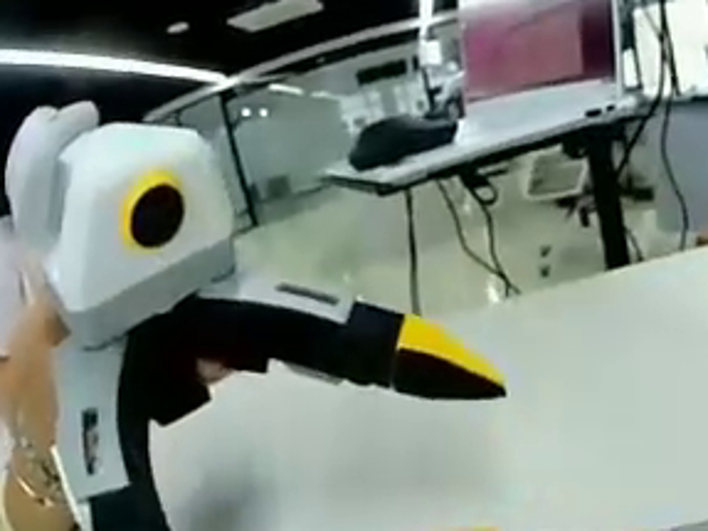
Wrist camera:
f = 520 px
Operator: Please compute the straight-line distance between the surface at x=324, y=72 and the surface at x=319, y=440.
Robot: 6.269 m.
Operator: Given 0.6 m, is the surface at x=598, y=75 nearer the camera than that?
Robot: Yes.
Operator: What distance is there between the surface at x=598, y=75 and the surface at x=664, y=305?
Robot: 0.257 m.
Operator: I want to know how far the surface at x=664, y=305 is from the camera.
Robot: 0.313 m.
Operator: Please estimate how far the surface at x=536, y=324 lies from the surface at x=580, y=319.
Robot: 0.033 m.
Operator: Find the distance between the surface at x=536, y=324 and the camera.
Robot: 0.355 m.
